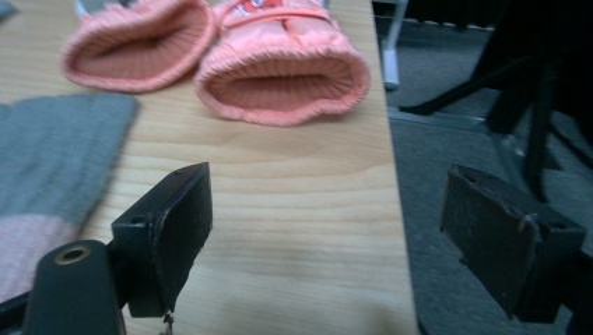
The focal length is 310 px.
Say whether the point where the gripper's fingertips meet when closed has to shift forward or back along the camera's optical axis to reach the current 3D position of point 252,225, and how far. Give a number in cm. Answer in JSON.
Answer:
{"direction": "forward", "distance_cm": 2.7}

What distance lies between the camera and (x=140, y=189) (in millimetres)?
150

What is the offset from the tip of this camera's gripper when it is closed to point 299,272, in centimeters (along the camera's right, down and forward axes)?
(-0.7, 3.7, 1.3)

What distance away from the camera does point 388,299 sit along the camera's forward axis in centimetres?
11.9

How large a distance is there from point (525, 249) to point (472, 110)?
141.6 cm

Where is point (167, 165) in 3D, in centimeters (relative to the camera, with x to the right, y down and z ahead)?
(-6.9, -0.1, 16.2)

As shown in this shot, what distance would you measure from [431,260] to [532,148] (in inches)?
22.63

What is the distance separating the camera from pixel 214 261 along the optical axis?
0.414 ft

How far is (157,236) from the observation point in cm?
6.2

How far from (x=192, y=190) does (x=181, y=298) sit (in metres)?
0.06

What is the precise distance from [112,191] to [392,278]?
0.446 feet

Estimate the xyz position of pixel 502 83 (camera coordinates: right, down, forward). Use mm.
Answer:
(761, -310, 1109)

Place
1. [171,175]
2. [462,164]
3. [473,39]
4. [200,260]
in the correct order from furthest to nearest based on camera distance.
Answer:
[473,39]
[462,164]
[200,260]
[171,175]

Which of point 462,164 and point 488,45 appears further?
point 488,45

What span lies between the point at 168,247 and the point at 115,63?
0.579 feet

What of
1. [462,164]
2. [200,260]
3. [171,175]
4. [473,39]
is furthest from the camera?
[473,39]

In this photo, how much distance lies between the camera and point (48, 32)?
0.870 feet

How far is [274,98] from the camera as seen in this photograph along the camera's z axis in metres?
0.18

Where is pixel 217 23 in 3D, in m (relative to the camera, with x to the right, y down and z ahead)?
(-0.055, -0.101, 0.211)

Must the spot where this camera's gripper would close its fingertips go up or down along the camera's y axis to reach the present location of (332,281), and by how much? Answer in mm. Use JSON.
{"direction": "down", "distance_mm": 40}

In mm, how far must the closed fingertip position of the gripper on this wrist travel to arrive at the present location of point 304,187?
45

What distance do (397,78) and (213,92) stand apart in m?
1.42

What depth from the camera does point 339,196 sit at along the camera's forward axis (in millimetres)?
154

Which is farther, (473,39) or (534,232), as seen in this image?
(473,39)

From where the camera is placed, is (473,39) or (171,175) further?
(473,39)

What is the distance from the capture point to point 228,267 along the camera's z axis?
125 millimetres

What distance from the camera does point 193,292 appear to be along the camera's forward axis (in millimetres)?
117
